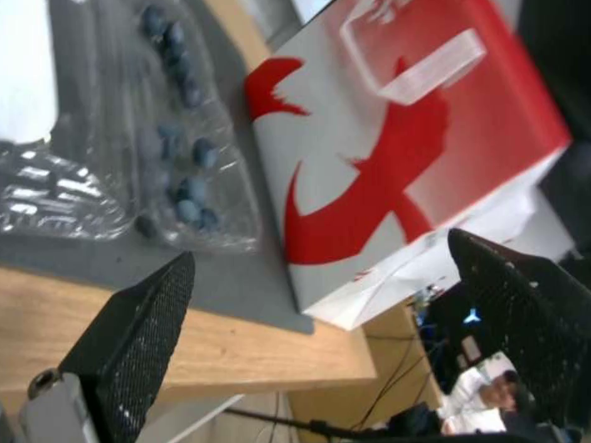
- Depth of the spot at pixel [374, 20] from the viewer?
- roughly 36.0 cm
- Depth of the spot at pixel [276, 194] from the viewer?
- roughly 38.5 cm
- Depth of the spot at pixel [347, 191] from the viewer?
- roughly 33.8 cm
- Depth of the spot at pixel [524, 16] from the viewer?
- roughly 371.9 cm
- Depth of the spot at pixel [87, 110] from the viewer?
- roughly 17.0 cm
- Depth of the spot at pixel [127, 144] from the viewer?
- roughly 18.9 cm
